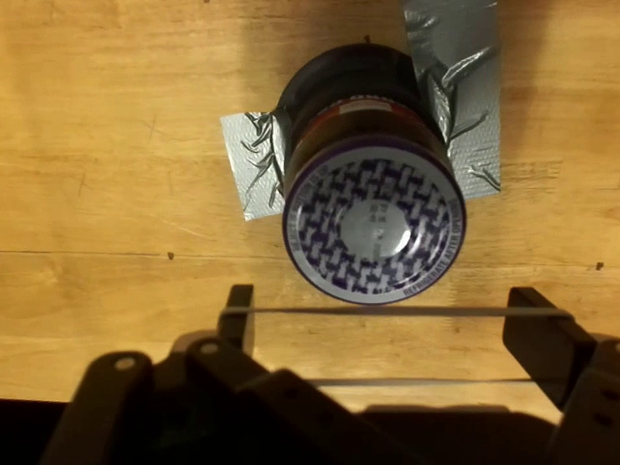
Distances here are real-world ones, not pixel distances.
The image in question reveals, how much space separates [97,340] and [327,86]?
27.3cm

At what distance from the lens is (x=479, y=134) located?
0.29 metres

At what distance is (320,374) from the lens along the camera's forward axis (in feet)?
1.24

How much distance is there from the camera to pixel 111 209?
1.063 ft

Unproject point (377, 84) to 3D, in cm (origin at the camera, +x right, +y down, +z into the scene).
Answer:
(3.3, -7.2, 23.4)

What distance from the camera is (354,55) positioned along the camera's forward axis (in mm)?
266

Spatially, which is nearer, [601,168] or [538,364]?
[538,364]

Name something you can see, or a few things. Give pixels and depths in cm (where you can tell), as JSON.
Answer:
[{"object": "elastic", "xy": [393, 310]}, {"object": "lid", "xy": [374, 227], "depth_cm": 17.2}]

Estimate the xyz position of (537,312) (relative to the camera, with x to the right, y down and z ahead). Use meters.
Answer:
(0.067, 0.024, 0.143)

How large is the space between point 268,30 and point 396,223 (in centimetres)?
16.0

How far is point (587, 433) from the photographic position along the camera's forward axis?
0.08 metres

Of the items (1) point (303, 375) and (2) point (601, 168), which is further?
(1) point (303, 375)

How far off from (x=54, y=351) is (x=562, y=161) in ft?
1.31

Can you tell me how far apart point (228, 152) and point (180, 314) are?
0.447 feet

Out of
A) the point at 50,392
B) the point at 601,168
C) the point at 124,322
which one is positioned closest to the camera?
the point at 601,168

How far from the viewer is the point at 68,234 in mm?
334

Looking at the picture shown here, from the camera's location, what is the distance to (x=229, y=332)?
0.413 ft

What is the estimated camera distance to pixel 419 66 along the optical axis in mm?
273
